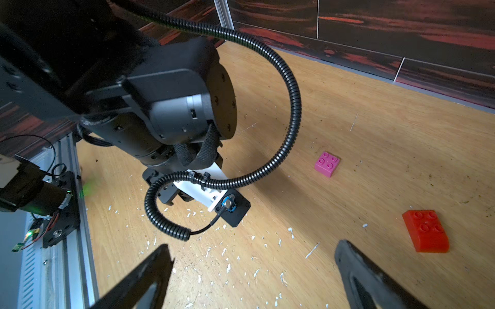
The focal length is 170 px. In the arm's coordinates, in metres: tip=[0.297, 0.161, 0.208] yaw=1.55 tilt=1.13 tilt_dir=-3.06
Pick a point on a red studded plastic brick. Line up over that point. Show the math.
Red studded plastic brick: at (428, 236)
Where the gripper would land: (278, 278)
Error right in the picture ~ 0.197 m
Error up in the picture ~ 0.040 m
Picture right, in the arm's axes = (cos(yaw), sin(yaw)) = (cos(1.55), sin(1.55)) = (0.021, 1.000)
Picture up, in the arm's axes = (-sin(yaw), cos(yaw)) = (-1.000, 0.021)
Move = error right * picture right + error up * picture up = 0.197 * (0.021, 1.000) + 0.040 * (-1.000, 0.021) = (-0.036, 0.198) m
Target = tip + move = (0.297, 0.161) + (-0.036, 0.198) = (0.261, 0.359) m
Distance to move = sqrt((-0.036)**2 + 0.198**2) = 0.201 m
Lined up before the move (within 0.02 m)? 0.201 >= 0.02, so no
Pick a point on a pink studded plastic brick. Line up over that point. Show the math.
Pink studded plastic brick: at (325, 165)
Where the gripper would land: (278, 278)
Error right in the picture ~ 0.099 m
Error up in the picture ~ 0.155 m
Picture right, in the arm's axes = (cos(yaw), sin(yaw)) = (cos(1.55), sin(1.55)) = (0.021, 1.000)
Picture up, in the arm's axes = (-sin(yaw), cos(yaw)) = (-1.000, 0.021)
Move = error right * picture right + error up * picture up = 0.099 * (0.021, 1.000) + 0.155 * (-1.000, 0.021) = (-0.153, 0.102) m
Target = tip + move = (0.297, 0.161) + (-0.153, 0.102) = (0.144, 0.263) m
Distance to move = sqrt((-0.153)**2 + 0.102**2) = 0.184 m
Lined up before the move (within 0.02 m)? 0.184 >= 0.02, so no
